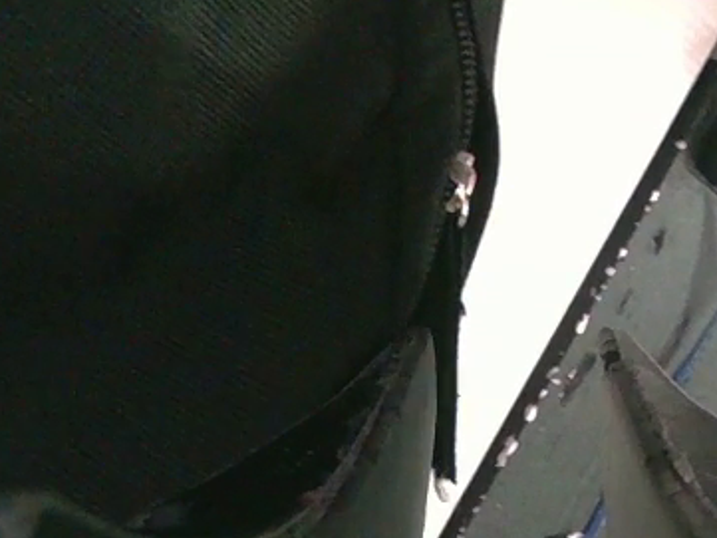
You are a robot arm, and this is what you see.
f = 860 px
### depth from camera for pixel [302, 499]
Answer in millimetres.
80 millimetres

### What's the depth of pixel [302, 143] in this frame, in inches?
7.4 inches

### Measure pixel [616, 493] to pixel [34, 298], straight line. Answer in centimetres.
12.7 centimetres

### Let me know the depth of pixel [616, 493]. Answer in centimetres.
10.7 centimetres

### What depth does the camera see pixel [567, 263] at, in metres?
0.262 metres

